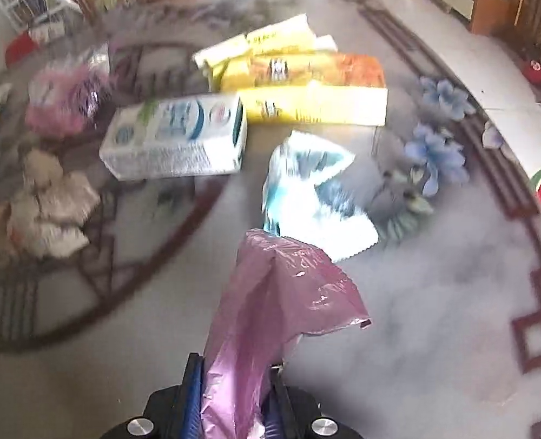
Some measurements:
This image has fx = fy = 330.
- Which one is farther, camera-wise: pixel x=239, y=1 or pixel x=389, y=168?
= pixel x=239, y=1
- Which one is farther, camera-wise: pixel x=55, y=90 or pixel x=422, y=299?
= pixel x=55, y=90
- Which one is farther, camera-wise: pixel x=196, y=390 or pixel x=353, y=352?
= pixel x=353, y=352
- Find the distance between pixel x=495, y=268 and the camera. [cm] Round it.
= 19
- How far is pixel x=55, y=90 to pixel x=422, y=299 in cm? Round it.
= 37
